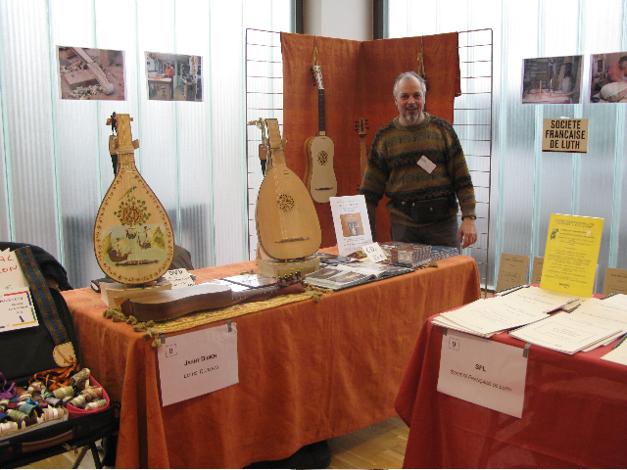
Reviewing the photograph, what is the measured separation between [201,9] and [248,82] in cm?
50

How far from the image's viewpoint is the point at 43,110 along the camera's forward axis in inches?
106

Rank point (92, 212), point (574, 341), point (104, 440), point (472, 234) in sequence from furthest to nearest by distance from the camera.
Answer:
point (92, 212), point (472, 234), point (104, 440), point (574, 341)

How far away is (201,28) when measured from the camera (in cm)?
314

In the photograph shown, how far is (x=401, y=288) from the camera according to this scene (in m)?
1.94

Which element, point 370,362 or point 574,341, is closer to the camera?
point 574,341

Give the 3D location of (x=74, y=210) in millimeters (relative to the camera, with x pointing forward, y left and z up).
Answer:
(2850, 1228, 129)

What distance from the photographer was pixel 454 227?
255 centimetres

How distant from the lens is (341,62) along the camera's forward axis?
3125 millimetres

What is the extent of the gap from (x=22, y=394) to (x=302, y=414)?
79 cm

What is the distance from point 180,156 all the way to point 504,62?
1932 mm

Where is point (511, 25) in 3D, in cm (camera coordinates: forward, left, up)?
(314, -112, 119)

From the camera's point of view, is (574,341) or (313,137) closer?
(574,341)

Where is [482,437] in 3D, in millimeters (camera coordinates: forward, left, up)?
(1216, -371, -444)

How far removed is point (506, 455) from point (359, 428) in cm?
77

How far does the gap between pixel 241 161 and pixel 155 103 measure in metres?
0.64

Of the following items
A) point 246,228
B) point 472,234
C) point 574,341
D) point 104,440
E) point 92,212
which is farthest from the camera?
point 246,228

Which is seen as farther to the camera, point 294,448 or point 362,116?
point 362,116

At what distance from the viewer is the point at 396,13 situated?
12.1 ft

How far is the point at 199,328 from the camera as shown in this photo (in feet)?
4.63

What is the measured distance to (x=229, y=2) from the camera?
3.26 metres

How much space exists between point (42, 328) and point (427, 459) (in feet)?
3.42

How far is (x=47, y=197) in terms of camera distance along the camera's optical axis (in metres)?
2.76
